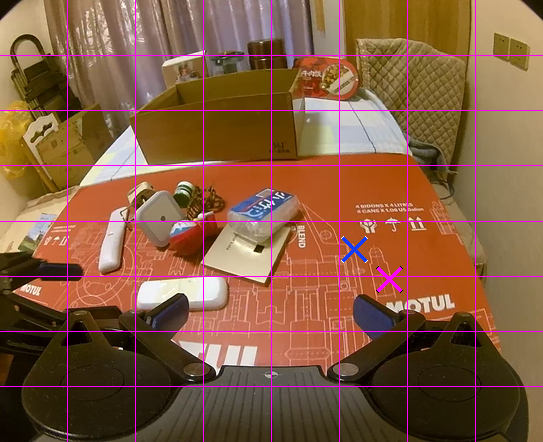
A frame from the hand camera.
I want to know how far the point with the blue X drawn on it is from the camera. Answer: approx. 299 mm
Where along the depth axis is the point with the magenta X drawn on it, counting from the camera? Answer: approx. 263 mm
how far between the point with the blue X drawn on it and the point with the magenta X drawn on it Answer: approx. 59 mm
